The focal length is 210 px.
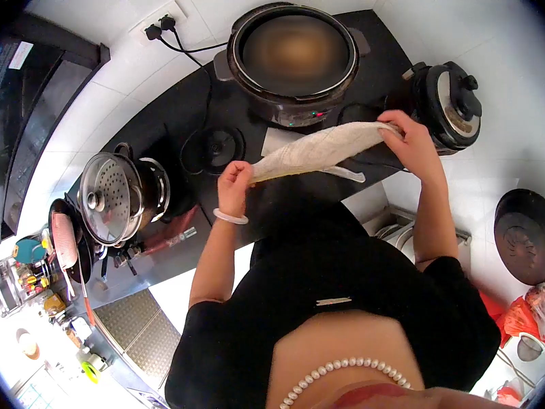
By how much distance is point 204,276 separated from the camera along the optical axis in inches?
14.20

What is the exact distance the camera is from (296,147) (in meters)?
0.374

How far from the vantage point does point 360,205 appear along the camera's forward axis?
3.666 ft

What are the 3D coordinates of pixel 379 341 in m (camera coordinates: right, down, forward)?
(0.095, 0.122, 0.139)

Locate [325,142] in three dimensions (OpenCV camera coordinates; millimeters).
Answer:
(95, -111, 357)

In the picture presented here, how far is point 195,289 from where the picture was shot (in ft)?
1.173

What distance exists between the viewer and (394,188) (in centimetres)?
119.6

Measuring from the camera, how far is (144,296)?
4.111 feet

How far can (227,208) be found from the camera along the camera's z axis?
1.258ft

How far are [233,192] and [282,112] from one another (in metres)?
0.183

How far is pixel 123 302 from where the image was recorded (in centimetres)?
101.6

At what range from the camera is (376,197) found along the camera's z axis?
3.794 ft

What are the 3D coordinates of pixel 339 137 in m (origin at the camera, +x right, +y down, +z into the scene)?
(0.116, -0.117, 0.338)
